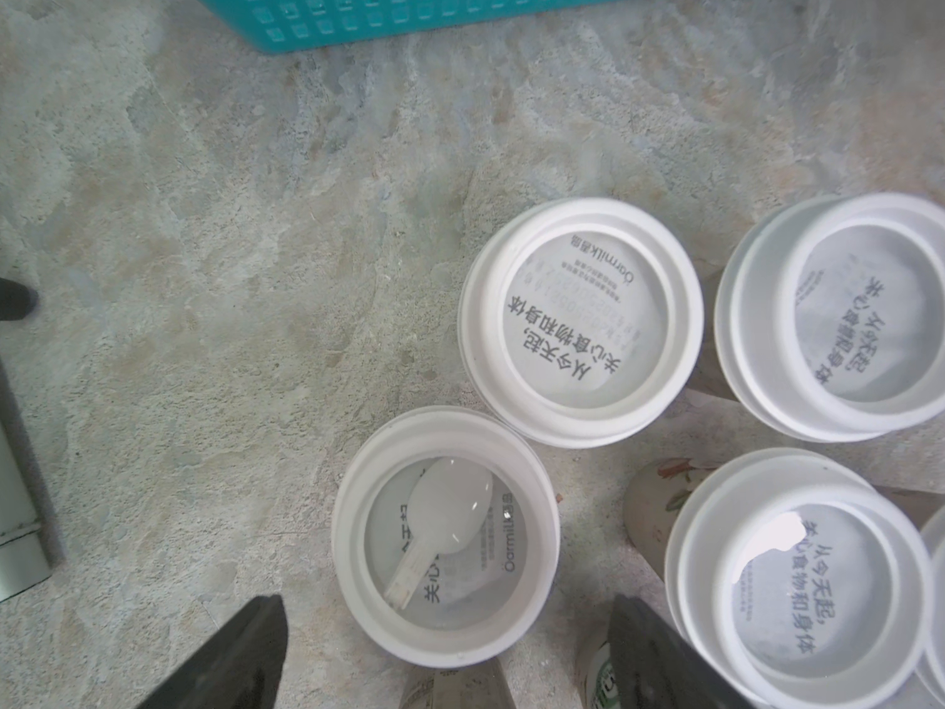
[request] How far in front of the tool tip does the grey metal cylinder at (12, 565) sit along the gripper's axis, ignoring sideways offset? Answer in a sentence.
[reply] For the fingertips to be even with the grey metal cylinder at (12, 565), the arm must advance 60 millimetres.
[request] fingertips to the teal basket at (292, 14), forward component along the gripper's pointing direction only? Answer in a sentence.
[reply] Along where the gripper points, the separation between its tips and the teal basket at (292, 14) is 140 millimetres.
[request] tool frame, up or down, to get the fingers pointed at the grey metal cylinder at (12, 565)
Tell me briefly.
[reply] Move the gripper down.
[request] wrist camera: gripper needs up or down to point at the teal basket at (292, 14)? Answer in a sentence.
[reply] Pointing the TCP at the teal basket at (292, 14) means moving it in the image up.
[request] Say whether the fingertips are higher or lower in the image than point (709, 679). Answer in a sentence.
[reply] In the image, the fingertips appear higher than point (709, 679).
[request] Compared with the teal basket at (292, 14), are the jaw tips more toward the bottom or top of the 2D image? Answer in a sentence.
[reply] The jaw tips are nearer the bottom of the 2D image than the teal basket at (292, 14).
